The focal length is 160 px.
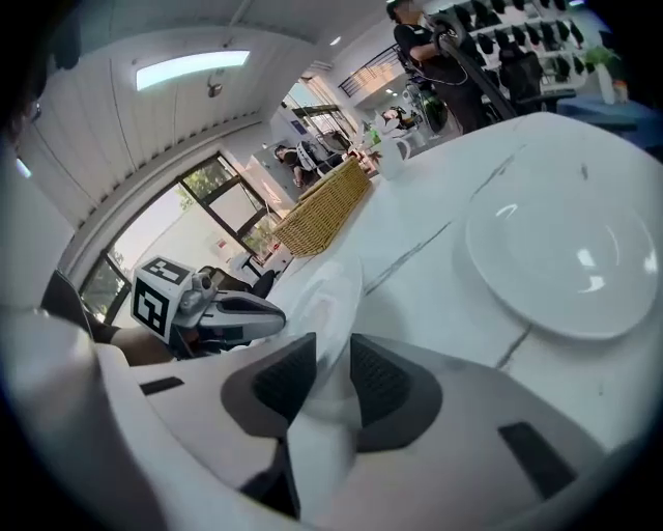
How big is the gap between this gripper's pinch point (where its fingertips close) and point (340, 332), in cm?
4.3

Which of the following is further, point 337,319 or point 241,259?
point 241,259

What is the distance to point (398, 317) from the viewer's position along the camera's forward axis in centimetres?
11.7

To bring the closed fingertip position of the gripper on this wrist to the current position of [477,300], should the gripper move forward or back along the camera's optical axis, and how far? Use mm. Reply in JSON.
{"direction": "back", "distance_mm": 24}

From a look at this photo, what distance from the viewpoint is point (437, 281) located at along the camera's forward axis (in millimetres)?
114

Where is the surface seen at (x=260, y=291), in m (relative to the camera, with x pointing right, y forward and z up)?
(-0.804, 1.596, -0.354)

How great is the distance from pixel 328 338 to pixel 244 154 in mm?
3449

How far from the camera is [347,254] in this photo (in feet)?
0.789

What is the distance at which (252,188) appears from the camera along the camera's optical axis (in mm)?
2689

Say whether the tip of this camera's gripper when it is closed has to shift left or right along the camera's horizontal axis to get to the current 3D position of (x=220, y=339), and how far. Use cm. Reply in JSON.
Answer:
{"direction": "left", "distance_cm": 12.8}

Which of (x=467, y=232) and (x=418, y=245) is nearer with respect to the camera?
(x=467, y=232)

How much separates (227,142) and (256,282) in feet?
8.707

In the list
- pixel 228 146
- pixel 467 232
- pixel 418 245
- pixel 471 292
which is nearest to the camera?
pixel 471 292

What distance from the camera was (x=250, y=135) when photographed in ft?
7.966

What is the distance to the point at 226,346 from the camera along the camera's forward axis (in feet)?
0.555

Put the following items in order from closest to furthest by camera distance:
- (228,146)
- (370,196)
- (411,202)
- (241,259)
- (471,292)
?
(471,292)
(411,202)
(370,196)
(241,259)
(228,146)

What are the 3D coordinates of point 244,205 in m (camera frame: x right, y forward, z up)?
(-1.689, 2.645, 1.015)

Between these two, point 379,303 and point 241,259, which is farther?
point 241,259

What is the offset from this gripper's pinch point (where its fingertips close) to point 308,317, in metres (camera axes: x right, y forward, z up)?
(-0.026, 0.084, -0.021)

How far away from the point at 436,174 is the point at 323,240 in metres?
0.248

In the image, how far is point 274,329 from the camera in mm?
180

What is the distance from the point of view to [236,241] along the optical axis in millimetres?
2425

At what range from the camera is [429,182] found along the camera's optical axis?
23.1cm

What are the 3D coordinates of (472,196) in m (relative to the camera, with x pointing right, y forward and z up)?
(0.165, 0.143, 0.075)

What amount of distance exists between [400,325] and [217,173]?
11.639 feet

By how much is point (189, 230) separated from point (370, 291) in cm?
301.0

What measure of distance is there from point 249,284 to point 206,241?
1.234 m
